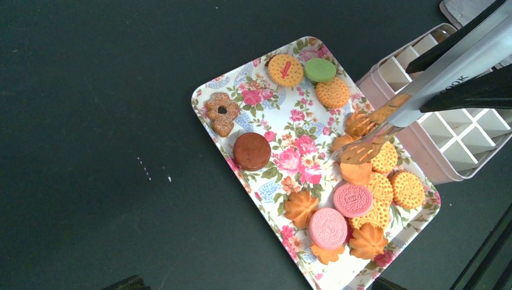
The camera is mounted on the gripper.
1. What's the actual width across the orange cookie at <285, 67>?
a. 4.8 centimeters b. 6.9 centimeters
a
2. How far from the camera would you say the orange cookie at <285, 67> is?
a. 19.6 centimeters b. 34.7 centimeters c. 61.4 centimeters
b
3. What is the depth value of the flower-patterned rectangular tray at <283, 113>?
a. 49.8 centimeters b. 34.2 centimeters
b
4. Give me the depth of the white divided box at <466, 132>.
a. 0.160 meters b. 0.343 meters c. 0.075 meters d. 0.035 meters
b
